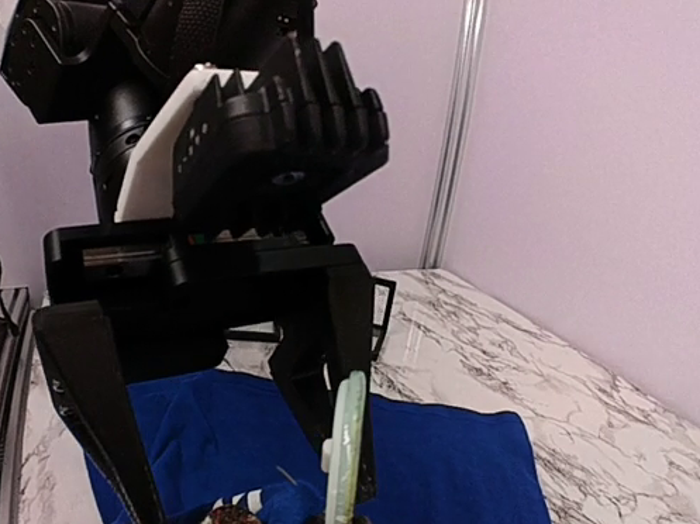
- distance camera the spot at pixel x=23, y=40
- 18.1 centimetres
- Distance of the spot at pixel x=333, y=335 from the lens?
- 15.4 centimetres
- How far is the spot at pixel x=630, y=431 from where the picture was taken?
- 46.5 centimetres
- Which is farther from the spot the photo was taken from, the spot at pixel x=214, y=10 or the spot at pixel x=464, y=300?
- The spot at pixel x=464, y=300
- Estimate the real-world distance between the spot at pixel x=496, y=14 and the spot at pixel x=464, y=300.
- 52.1 centimetres
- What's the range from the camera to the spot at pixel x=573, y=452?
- 42.1 centimetres
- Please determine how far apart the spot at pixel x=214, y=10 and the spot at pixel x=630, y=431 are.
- 56.1 centimetres
